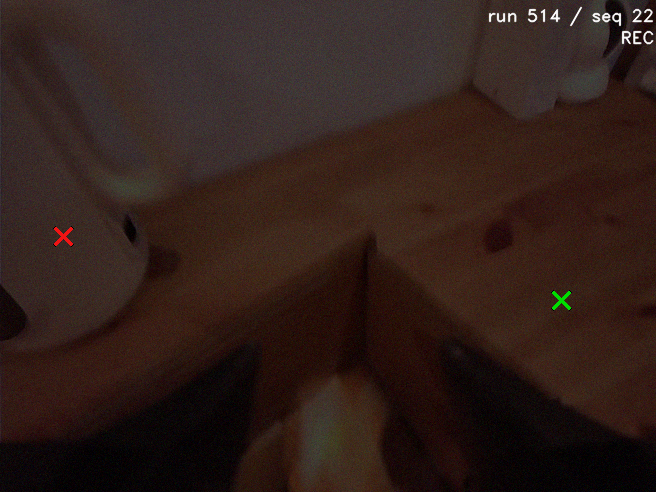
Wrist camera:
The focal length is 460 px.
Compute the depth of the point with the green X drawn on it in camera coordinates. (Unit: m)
0.386 m.

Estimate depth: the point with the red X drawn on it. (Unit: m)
0.306 m.

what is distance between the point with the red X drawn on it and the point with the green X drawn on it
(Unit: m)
0.379 m.

